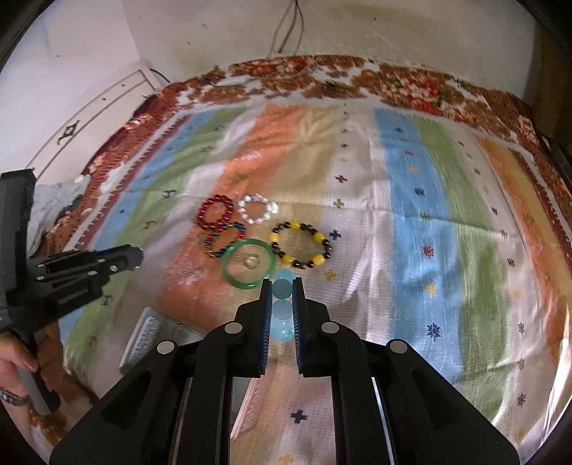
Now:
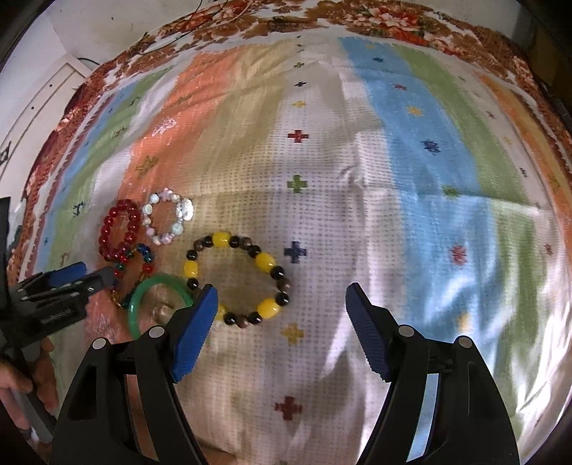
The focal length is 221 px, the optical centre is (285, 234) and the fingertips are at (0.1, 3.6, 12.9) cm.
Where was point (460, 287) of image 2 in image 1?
[428, 269]
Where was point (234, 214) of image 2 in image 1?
[302, 214]
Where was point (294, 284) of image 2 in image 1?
[333, 250]
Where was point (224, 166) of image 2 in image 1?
[297, 189]
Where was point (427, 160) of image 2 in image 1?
[414, 199]
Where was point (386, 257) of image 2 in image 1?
[382, 245]
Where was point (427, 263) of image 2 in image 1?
[406, 251]
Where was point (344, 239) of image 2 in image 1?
[360, 233]
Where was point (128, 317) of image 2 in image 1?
[220, 262]
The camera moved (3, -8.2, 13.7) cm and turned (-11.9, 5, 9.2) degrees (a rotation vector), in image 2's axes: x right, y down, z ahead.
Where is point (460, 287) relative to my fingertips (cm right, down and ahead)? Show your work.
Match in image 1: (428, 269)
Lens distortion: too large to triangulate
Depth ≈ 13.4 cm
Right of the camera ≈ 14.4 cm
Down from the camera ≈ 4.4 cm
From the fingertips = (right, down, depth) - fingertips = (14.4, 4.4, 13.4) - (0.1, 3.6, 12.9) = (14.3, 0.8, 0.5) cm
Between the fingers? no
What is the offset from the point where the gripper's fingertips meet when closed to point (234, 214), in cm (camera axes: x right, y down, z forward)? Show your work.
Match in image 1: (302, 214)
Lens distortion: small
Without the rotation = (302, 214) rotated by (11.9, -5, -9.2) degrees = (276, 165)
Shift in y = 165 - 214 = -49 px
Pixels from centre = 165 - 234 = -69 px
Depth = (focal length · move down - pixels from centre · move ahead) / shift = (221 · (-8.2) - (-69) · 13.7) / (-49) = (-1812.2 - (-945.3)) / (-49) = -866.9 / (-49) = 17.7 cm
Right of the camera = (x - centre x) · depth / focal length = (234 - 285) · 17.7 / 221 = -4.1 cm
Down from the camera = (y - centre y) · depth / focal length = (214 - 234) · 17.7 / 221 = -1.6 cm
From the fingertips = (right, down, depth) - fingertips = (-4.1, -1.6, 17.7) - (0.1, 3.6, 12.9) = (-4.2, -5.2, 4.8) cm
Between the fingers? no
